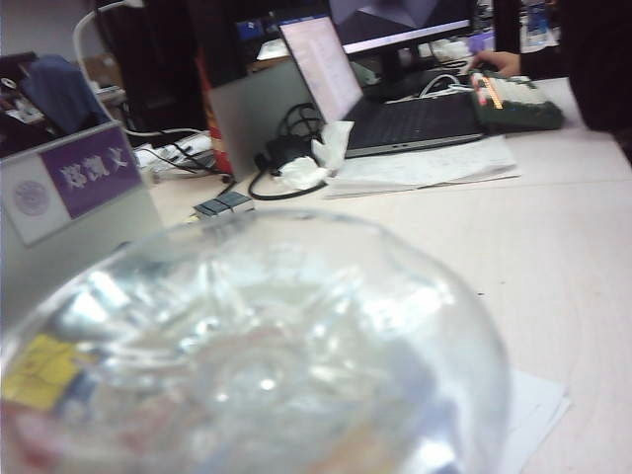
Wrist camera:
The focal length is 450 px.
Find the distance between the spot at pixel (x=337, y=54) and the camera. Depth: 95.4 centimetres.
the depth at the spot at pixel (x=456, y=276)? Depth: 40.2 centimetres.
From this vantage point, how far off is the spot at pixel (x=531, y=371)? The depth is 29.0 centimetres.
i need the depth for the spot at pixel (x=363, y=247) I'd estimate 47.8 centimetres.
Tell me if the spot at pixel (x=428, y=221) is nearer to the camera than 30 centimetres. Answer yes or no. no
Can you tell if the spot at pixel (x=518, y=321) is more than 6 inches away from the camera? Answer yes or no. yes
